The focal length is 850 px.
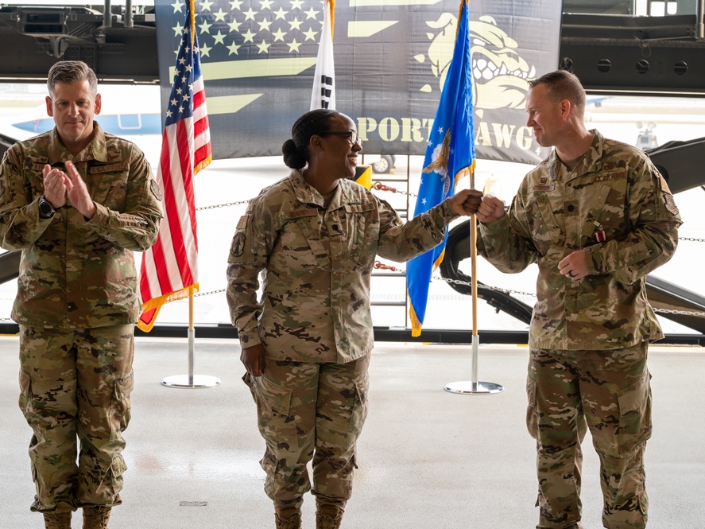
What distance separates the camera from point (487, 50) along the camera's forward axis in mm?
5635

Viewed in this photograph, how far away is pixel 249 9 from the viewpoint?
5.77 metres

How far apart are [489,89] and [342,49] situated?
1.02 m

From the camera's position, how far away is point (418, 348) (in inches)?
241

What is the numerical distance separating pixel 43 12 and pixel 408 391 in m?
3.46

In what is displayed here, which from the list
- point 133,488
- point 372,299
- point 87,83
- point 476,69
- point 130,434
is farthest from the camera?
point 372,299

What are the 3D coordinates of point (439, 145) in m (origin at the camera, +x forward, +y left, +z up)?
(4.64, -0.47, 0.64)

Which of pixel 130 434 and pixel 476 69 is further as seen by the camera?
pixel 476 69

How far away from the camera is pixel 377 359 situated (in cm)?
575

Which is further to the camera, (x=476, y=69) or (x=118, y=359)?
(x=476, y=69)

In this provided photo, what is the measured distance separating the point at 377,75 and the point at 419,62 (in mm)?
288

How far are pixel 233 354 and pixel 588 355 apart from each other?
3739 millimetres

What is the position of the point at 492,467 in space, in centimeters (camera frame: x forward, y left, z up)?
(367, -60, -87)

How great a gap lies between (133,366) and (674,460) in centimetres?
332

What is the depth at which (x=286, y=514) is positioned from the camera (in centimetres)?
258

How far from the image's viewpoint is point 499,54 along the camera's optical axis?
5620 millimetres

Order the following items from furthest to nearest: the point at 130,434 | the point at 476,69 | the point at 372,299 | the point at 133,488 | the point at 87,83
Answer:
the point at 372,299, the point at 476,69, the point at 130,434, the point at 133,488, the point at 87,83

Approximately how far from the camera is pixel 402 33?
5677 mm

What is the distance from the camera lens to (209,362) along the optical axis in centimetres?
567

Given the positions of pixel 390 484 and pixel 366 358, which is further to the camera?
pixel 390 484

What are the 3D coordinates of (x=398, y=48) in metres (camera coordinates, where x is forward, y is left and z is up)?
(5.70, -0.31, 1.44)

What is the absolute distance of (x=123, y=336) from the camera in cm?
264

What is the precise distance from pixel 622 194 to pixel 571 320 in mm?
390
